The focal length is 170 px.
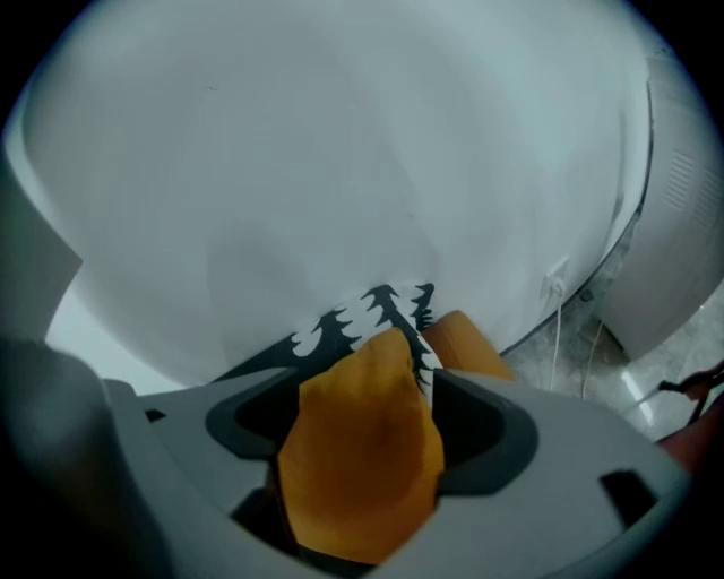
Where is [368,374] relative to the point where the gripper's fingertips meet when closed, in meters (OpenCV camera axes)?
(0.011, 0.005, 0.000)

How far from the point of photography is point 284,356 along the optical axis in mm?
195

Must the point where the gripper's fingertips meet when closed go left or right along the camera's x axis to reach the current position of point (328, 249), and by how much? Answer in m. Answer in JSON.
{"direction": "left", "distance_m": 0.025}

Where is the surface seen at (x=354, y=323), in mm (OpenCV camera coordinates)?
(-8, 37, 171)

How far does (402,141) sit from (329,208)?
8.2cm

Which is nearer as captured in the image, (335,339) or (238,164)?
(238,164)

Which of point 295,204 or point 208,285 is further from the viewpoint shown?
point 208,285

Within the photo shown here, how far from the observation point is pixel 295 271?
16.6cm

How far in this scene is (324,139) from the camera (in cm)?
10.3

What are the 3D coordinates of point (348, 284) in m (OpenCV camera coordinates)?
(-0.015, -0.003, 0.187)

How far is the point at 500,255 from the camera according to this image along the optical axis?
201 mm

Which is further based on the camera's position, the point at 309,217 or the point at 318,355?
the point at 318,355

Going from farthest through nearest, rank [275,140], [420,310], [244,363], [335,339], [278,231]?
[244,363] → [420,310] → [335,339] → [278,231] → [275,140]

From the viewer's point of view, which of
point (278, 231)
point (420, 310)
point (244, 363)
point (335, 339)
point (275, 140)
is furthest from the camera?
point (244, 363)

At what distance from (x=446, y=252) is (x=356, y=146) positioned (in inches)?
5.61

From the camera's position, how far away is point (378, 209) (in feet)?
0.472

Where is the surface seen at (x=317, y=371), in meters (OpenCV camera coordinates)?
(-0.050, 0.093, 0.175)

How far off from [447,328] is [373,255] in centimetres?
16.0

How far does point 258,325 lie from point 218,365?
0.545 feet

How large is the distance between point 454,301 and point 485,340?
74 millimetres

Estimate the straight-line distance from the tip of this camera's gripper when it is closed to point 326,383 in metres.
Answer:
0.027

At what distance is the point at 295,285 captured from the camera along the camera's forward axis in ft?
0.577

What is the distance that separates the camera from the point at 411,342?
15.9 cm

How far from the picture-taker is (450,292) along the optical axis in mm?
225

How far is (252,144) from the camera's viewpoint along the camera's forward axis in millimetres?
93

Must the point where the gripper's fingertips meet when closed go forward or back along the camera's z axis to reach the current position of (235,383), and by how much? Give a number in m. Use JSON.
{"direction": "back", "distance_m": 0.050}

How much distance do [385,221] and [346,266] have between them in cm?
5.9
